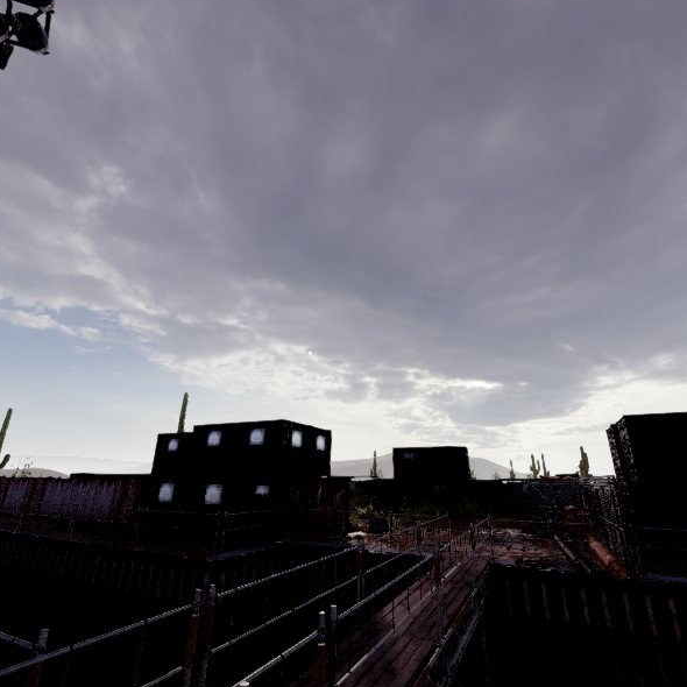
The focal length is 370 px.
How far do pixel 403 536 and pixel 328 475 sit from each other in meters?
5.50

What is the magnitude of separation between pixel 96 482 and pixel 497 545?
19.5 metres

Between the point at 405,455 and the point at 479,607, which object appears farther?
the point at 405,455

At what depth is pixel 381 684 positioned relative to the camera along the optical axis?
4.77 meters

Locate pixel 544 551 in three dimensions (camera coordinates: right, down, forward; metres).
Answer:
(7.28, 7.61, 13.37)

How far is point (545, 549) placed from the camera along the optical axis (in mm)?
13881

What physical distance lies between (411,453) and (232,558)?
856 inches

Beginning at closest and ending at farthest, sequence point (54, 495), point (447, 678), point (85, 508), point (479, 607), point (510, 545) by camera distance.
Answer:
point (447, 678), point (479, 607), point (510, 545), point (85, 508), point (54, 495)

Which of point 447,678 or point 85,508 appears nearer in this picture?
point 447,678

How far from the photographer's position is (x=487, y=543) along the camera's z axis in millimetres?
15694

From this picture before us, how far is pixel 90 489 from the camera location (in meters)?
19.2

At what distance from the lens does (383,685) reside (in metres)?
4.75

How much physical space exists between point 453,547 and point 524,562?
326 centimetres

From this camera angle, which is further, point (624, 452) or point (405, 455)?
point (405, 455)

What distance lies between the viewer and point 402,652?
5644mm

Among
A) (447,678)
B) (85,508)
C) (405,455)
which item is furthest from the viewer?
(405,455)

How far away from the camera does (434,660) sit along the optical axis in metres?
5.59

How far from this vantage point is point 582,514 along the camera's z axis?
16.4 metres

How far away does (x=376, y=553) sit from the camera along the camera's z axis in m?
13.5

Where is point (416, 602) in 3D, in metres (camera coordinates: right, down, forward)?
(1.56, 5.61, 7.92)

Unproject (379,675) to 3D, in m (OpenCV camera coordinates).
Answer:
(0.48, 4.48, 4.93)

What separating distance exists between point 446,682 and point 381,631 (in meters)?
1.20

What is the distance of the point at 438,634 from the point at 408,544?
30.7ft
